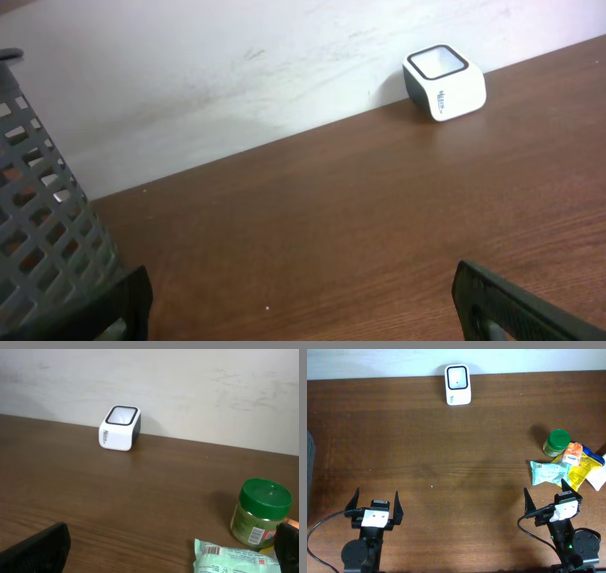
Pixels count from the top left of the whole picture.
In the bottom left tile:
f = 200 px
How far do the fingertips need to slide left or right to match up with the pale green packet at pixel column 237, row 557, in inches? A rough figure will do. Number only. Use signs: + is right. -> 3
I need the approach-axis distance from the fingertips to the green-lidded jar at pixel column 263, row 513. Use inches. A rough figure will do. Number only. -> 5
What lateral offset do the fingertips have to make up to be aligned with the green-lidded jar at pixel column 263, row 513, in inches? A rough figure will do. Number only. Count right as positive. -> 5
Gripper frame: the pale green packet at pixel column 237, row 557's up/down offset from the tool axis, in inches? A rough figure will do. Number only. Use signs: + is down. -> 5
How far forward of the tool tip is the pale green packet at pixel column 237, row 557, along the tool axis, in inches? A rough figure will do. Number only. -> 4
